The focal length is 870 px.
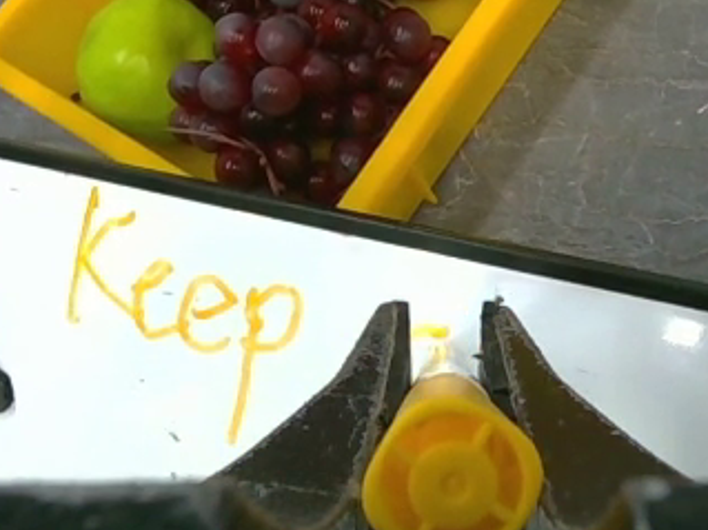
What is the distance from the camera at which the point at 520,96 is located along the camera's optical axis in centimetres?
39.7

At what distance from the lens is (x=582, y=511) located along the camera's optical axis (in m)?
0.07

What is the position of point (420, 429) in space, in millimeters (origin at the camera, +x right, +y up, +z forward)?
(6, -15, 79)

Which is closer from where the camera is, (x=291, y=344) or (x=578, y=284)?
(x=578, y=284)

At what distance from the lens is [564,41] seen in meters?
0.40

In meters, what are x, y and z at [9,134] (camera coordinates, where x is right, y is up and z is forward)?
(-0.193, 0.075, 0.512)

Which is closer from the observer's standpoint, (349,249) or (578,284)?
(578,284)

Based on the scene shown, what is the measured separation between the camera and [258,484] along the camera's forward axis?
82mm

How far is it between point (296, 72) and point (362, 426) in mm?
293

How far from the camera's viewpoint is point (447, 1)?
42.7 centimetres

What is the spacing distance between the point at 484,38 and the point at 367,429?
0.904ft

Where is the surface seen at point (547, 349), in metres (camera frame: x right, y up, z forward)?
(0.049, -0.021, 0.215)

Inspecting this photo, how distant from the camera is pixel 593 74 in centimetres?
38.7

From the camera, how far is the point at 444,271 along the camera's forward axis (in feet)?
0.73

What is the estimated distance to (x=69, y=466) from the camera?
304 millimetres

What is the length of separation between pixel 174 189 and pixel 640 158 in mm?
207

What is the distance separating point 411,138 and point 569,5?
131 millimetres

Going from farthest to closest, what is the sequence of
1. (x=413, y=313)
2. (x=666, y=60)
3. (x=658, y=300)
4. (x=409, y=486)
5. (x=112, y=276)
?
1. (x=666, y=60)
2. (x=112, y=276)
3. (x=413, y=313)
4. (x=658, y=300)
5. (x=409, y=486)

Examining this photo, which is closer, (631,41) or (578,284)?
(578,284)

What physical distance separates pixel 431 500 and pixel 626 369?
14.2 centimetres

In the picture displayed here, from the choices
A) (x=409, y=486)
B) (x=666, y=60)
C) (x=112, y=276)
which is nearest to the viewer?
(x=409, y=486)

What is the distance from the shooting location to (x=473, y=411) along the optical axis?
7.9 centimetres

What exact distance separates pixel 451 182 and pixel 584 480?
32.3cm
